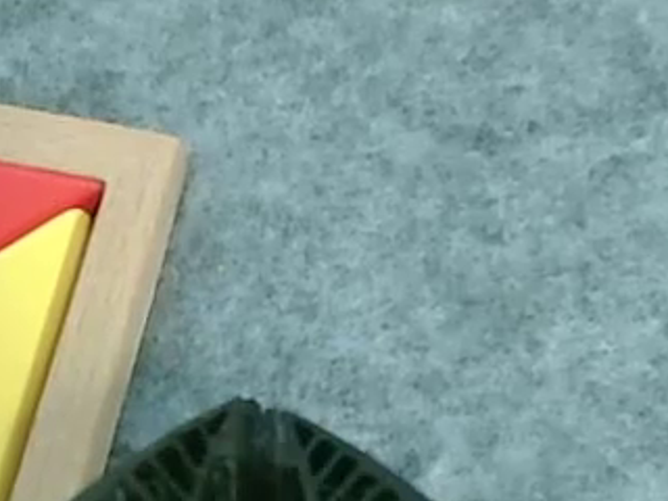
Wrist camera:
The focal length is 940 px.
Input: Range to the surface at (618,136)? Answer in meters.
Output: about 0.155 meters
Input: Give the depth of the surface at (666,40) relative to the camera. Answer in meters.
Output: about 0.159 meters
Input: depth of the surface at (579,201)
Answer in meters.
Output: about 0.153 meters
Input: What distance separates the surface at (362,136) from the camera? Answer in meters.
Output: about 0.158 meters
Input: Range to the surface at (449,218)? Answer in meters.
Output: about 0.153 meters
Input: Kindly provide the distance between the surface at (579,201) and the surface at (414,239). Answer in meters.
Output: about 0.027 meters
